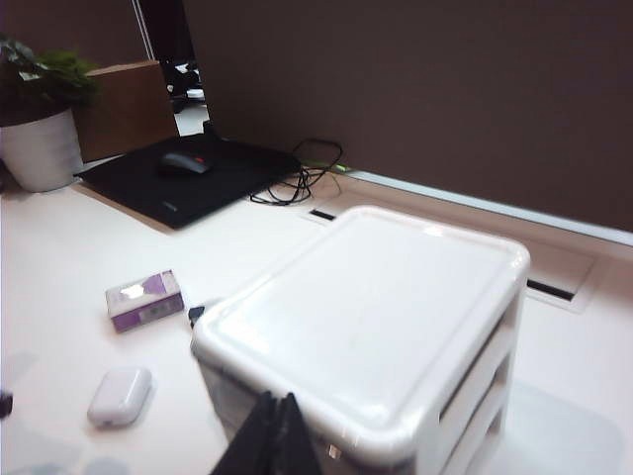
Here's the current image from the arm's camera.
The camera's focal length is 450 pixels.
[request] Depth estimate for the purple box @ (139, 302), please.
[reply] 483 millimetres.
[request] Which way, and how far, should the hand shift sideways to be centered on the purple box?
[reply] Left by 192 millimetres.
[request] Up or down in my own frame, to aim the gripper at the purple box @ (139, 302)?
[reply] Down.
